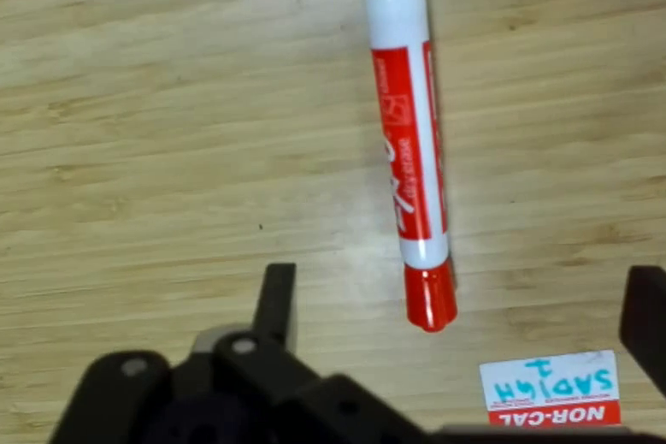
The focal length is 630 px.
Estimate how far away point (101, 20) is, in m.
0.218
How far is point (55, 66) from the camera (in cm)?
22.7
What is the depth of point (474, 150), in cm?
21.8
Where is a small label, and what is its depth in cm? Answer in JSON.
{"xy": [546, 392], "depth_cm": 25.7}
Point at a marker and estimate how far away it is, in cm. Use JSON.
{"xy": [398, 28], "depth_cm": 18.7}
